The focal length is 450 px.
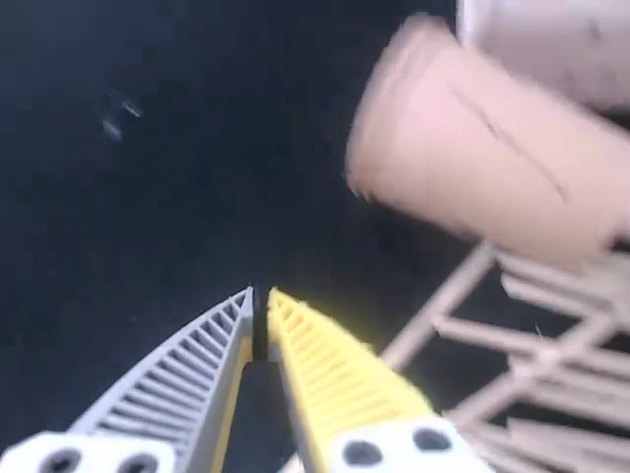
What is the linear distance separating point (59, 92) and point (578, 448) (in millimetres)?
370

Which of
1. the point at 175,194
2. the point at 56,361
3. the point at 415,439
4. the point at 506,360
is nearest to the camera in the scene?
the point at 415,439

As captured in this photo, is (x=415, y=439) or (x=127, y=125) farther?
(x=127, y=125)

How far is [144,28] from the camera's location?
0.34 meters

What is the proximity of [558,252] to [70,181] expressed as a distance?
269 mm

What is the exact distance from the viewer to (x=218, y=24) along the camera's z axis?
0.32 metres

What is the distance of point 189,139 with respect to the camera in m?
0.28

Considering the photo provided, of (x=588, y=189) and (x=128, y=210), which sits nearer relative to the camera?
(x=588, y=189)

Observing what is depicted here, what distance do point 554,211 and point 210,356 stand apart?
126mm

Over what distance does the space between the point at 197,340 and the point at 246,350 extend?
0.01 meters

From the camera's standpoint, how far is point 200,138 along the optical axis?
0.28 metres

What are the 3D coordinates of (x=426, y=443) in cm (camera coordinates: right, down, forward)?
(2.1, 3.6, 7.7)

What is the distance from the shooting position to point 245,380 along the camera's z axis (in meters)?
0.21

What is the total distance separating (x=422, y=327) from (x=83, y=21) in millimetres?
345

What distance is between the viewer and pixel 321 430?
0.08 m

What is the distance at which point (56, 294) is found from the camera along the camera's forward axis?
0.25 m

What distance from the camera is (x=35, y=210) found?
0.28 metres

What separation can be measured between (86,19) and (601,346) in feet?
1.32

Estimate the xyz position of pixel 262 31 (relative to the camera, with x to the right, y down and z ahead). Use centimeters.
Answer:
(-2.8, -13.7, 30.9)

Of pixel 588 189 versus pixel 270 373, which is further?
pixel 270 373

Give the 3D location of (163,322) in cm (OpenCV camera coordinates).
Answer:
(-7.0, 4.6, 22.6)

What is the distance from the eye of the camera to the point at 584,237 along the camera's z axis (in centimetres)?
15.4

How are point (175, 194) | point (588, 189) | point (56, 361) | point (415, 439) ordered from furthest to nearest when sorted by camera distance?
point (175, 194)
point (56, 361)
point (588, 189)
point (415, 439)
